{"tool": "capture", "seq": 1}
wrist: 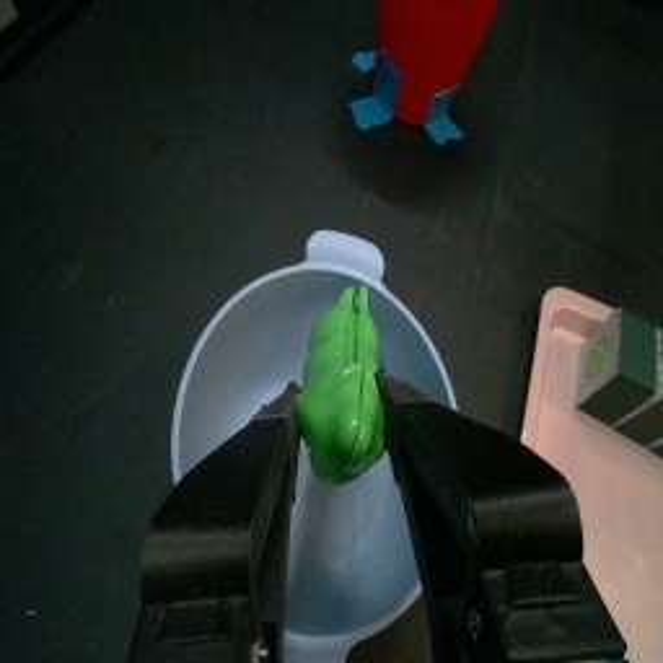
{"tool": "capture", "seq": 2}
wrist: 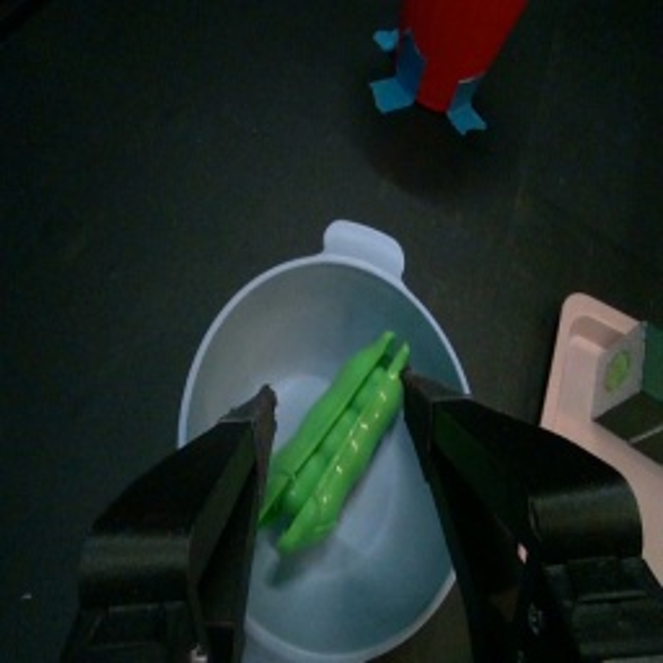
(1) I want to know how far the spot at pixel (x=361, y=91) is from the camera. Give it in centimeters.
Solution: 29.4
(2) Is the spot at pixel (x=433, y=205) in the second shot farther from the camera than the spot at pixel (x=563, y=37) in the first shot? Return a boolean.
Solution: false
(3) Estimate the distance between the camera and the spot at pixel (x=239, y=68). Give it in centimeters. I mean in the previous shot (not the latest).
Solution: 32.5
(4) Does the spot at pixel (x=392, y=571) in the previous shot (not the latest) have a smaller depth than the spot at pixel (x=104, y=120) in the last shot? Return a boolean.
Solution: true
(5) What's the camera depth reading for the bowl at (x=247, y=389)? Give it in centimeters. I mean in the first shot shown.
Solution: 20.2
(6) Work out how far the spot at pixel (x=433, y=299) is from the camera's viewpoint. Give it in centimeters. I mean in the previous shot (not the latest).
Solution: 26.6
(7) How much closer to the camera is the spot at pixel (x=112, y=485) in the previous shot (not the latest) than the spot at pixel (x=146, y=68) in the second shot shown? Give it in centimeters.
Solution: 7.0
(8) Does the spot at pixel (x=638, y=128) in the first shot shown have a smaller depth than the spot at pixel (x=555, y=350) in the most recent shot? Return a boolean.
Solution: false
